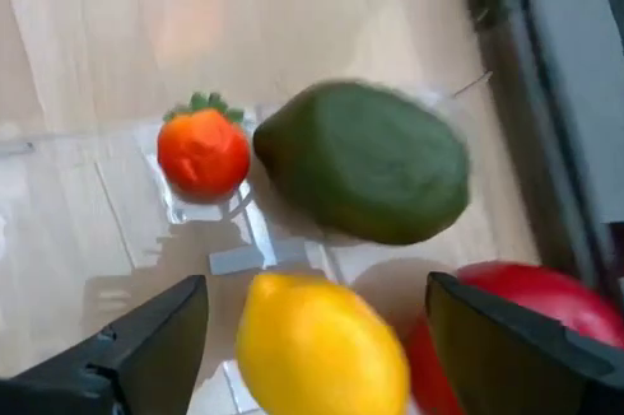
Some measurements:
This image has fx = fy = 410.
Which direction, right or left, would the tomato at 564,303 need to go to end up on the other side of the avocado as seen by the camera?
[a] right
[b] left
b
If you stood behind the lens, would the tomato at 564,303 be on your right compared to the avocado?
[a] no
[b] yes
b
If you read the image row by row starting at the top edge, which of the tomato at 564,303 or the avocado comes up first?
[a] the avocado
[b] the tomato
a
